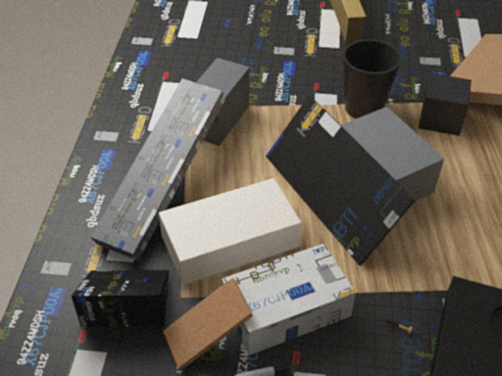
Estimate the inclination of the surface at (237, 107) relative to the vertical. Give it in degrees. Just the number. 0
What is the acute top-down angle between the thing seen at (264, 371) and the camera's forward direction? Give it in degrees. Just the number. 76
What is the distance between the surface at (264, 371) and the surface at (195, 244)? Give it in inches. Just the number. 5
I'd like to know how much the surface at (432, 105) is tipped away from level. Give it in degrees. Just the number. 90
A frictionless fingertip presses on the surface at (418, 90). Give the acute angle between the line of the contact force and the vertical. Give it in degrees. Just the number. 0
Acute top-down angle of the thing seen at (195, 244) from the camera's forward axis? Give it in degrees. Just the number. 67
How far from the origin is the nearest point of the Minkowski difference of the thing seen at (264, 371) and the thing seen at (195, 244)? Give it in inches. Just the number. 4
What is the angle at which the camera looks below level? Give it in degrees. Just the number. 46
